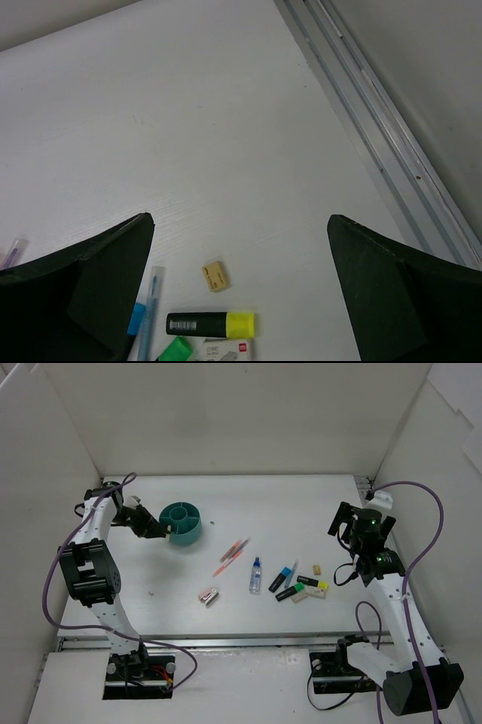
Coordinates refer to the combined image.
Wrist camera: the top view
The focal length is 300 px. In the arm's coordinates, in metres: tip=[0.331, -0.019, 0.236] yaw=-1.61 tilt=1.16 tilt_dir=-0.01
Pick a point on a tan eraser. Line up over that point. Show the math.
Tan eraser: at (215, 276)
Where the gripper would land: (254, 251)
Gap right in the image ≈ -0.048 m
Gap up in the image ≈ -0.031 m
Image right, in the arm's axes = (cos(yaw), sin(yaw)) = (cos(-1.61), sin(-1.61)) = (-0.039, -0.999)
Image up, in the arm's axes = (-sin(yaw), cos(yaw)) = (0.999, -0.039)
Move = gap right × image right + gap up × image up = -0.048 × (-0.039, -0.999) + (-0.031) × (0.999, -0.039) = (-0.029, 0.049) m
Target = tip + move = (0.331, -0.019) + (-0.029, 0.049) = (0.302, 0.030) m
Length of the move = √((-0.029)² + 0.049²) = 0.057 m
Already lined up (within 0.02 m)? 0.057 ≥ 0.02, so no
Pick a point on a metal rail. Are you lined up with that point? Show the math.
Metal rail: at (376, 143)
Where the gripper would land: (254, 251)
Gap right in the image ≈ 0.176 m
Gap up in the image ≈ 0.149 m
Image right, in the arm's axes = (cos(yaw), sin(yaw)) = (cos(-1.61), sin(-1.61)) = (-0.039, -0.999)
Image up, in the arm's axes = (-sin(yaw), cos(yaw)) = (0.999, -0.039)
Move = gap right × image right + gap up × image up = 0.176 × (-0.039, -0.999) + 0.149 × (0.999, -0.039) = (0.142, -0.182) m
Target = tip + move = (0.331, -0.019) + (0.142, -0.182) = (0.473, -0.201) m
Length of the move = √(0.142² + (-0.182)²) = 0.231 m
Lined up (within 0.02 m)? 0.231 ≥ 0.02, so no
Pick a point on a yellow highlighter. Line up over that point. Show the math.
Yellow highlighter: at (211, 324)
Where the gripper would land: (254, 251)
Gap right in the image ≈ -0.051 m
Gap up in the image ≈ -0.084 m
Image right, in the arm's axes = (cos(yaw), sin(yaw)) = (cos(-1.61), sin(-1.61)) = (-0.039, -0.999)
Image up, in the arm's axes = (-sin(yaw), cos(yaw)) = (0.999, -0.039)
Move = gap right × image right + gap up × image up = -0.051 × (-0.039, -0.999) + (-0.084) × (0.999, -0.039) = (-0.082, 0.054) m
Target = tip + move = (0.331, -0.019) + (-0.082, 0.054) = (0.249, 0.035) m
Length of the move = √((-0.082)² + 0.054²) = 0.098 m
Already lined up (within 0.02 m)? 0.098 ≥ 0.02, so no
